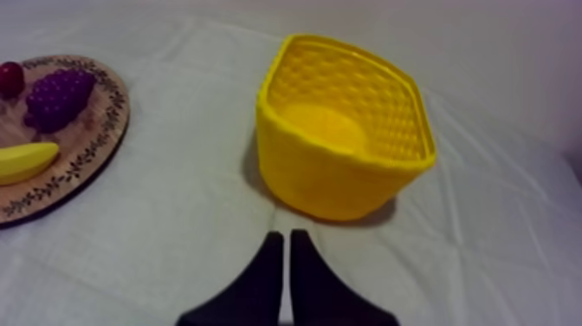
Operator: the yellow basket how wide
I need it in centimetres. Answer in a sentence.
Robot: I'd say 16.0 centimetres.
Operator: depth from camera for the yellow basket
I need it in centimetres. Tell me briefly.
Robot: 27.5 centimetres.
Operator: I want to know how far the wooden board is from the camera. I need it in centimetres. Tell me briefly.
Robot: 32.3 centimetres, roughly.
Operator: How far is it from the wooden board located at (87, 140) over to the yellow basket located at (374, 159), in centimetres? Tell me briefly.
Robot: 30.5 centimetres or so.
